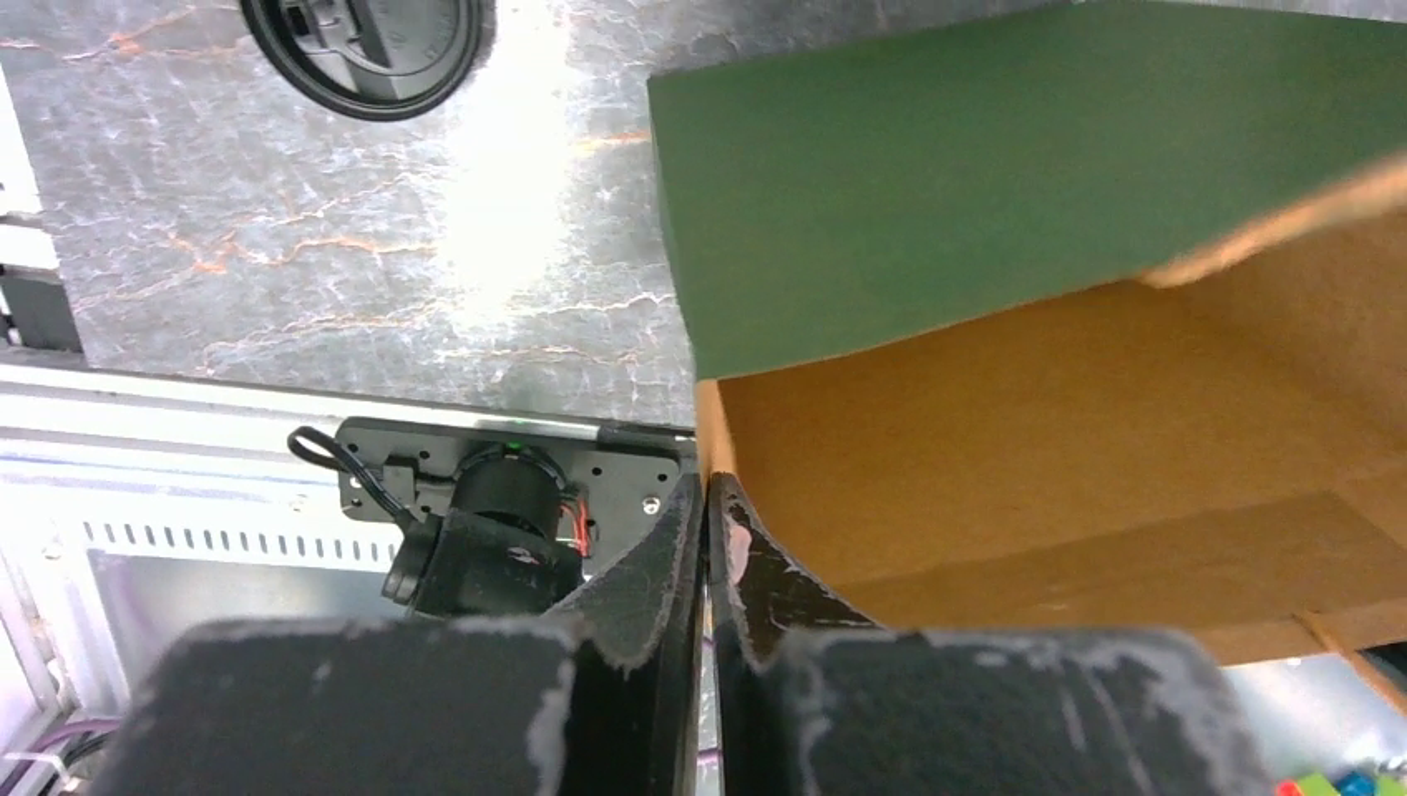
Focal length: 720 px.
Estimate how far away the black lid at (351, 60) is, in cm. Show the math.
Physical size ≈ 8.1 cm
Opposite edges: (271, 60), (473, 60)
Size in the image = 473 - 271 = 202 px
Depth = focal length · physical size / size in the image = 720 · 8.1 / 202 = 28.9 cm
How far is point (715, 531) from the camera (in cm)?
10.9
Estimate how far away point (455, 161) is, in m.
0.349
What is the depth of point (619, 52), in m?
0.332
